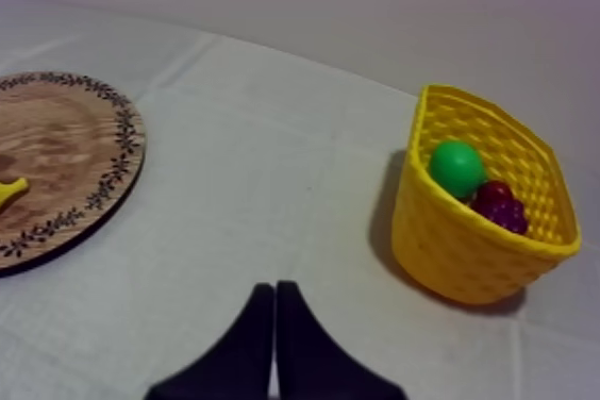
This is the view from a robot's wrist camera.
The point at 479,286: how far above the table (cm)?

3.8

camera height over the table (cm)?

26.5

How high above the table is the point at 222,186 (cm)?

0.0

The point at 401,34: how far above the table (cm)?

8.3

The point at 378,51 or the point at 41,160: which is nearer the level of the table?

point at 41,160

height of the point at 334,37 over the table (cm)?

4.4

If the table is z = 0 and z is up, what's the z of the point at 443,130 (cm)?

5.8

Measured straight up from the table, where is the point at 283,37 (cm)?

2.1

